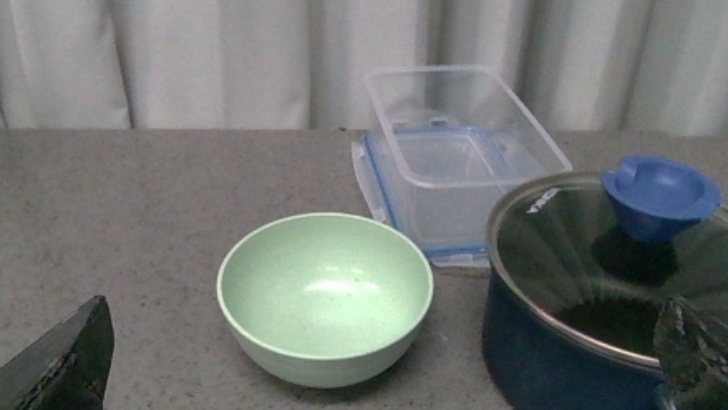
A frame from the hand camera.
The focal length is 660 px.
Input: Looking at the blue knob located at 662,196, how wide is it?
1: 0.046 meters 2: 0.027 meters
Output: 1
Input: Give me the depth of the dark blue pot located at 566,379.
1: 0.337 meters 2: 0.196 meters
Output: 1
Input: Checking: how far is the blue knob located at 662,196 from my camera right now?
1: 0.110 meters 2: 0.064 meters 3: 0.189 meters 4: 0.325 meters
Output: 4
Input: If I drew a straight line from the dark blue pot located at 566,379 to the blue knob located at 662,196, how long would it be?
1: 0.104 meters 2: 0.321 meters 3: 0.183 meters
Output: 1
